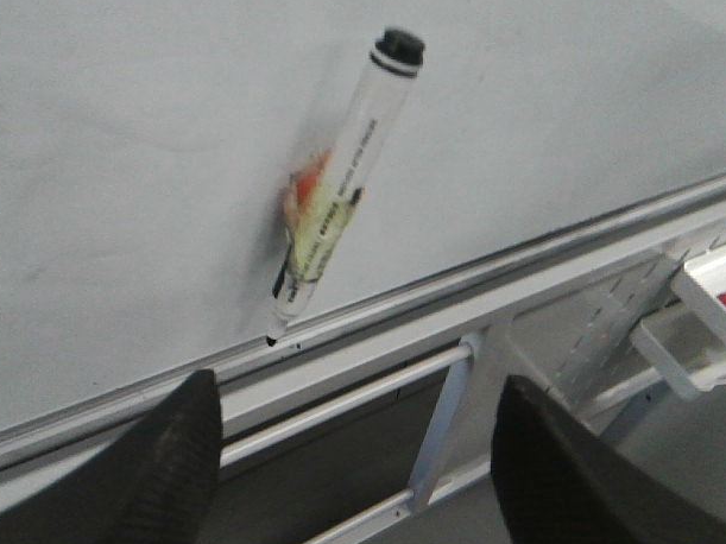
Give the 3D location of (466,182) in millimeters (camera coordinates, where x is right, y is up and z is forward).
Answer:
(46, 40, 258)

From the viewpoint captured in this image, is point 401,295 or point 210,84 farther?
point 401,295

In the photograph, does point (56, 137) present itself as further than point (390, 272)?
No

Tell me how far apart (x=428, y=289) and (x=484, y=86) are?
4.73 inches

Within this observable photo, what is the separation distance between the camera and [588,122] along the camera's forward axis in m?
0.271

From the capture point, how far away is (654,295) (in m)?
0.547

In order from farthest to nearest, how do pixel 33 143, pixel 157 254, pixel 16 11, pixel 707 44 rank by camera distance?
pixel 707 44, pixel 157 254, pixel 33 143, pixel 16 11

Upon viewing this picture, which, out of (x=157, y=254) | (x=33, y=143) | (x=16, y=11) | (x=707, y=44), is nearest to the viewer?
(x=16, y=11)

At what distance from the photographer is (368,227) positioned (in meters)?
0.249

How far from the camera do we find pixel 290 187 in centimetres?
20.3

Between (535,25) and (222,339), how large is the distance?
177mm

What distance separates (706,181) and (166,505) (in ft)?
1.337

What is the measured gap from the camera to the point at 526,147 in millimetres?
262

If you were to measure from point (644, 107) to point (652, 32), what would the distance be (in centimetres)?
4.7

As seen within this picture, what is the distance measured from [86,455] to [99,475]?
0.768ft

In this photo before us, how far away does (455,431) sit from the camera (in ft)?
1.739

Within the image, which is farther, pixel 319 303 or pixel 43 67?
pixel 319 303

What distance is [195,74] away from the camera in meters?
0.161

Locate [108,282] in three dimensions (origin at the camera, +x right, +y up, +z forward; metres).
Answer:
(-0.086, -0.003, 0.200)

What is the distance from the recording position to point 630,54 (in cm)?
24.8

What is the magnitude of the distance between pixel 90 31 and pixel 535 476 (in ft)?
0.450

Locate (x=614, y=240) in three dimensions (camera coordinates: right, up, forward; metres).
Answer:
(0.174, 0.022, 0.406)

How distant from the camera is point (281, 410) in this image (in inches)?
12.60
